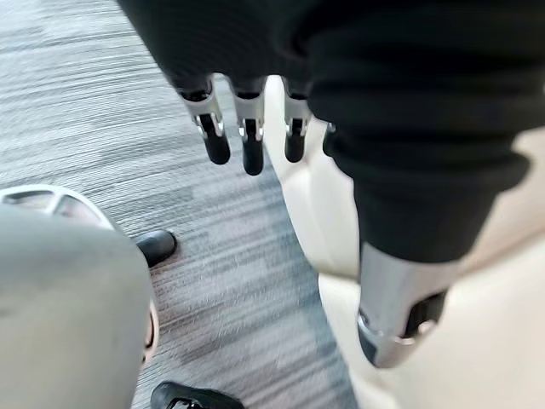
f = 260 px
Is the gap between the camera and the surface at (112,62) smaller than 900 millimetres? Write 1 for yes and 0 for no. 1
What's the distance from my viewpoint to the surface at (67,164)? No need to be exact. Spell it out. Five hundred forty-five millimetres.
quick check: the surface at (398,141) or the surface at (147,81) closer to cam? The surface at (398,141).
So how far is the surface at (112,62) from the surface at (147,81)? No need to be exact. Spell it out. Eighty-seven millimetres.
